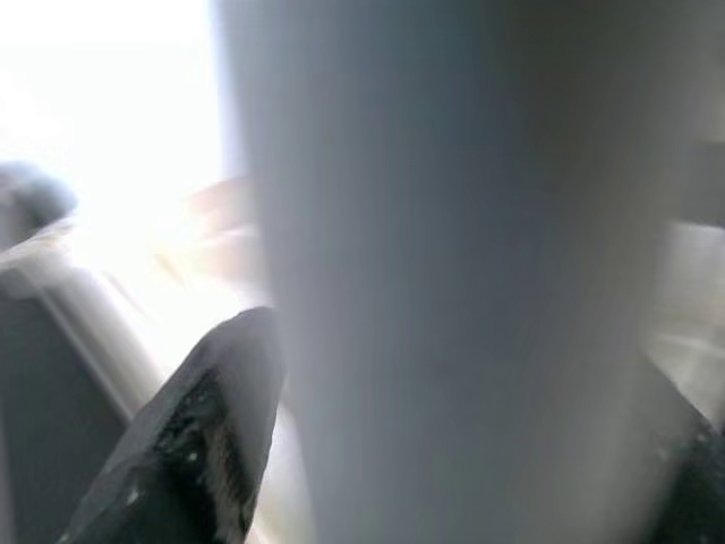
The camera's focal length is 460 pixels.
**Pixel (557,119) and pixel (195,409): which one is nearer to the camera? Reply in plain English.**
Between pixel (557,119) and pixel (195,409), the one that comes first in depth is pixel (195,409).

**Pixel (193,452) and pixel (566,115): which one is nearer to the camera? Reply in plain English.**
Between pixel (193,452) and pixel (566,115), the one that comes first in depth is pixel (193,452).

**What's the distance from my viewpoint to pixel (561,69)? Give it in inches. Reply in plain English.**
Measured from the camera, pixel (561,69) is 3.5in away.

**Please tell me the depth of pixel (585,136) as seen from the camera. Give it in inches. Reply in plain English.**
The depth of pixel (585,136) is 3.9in.

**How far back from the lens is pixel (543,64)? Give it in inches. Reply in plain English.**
Pixel (543,64) lies at roughly 3.4in from the camera.

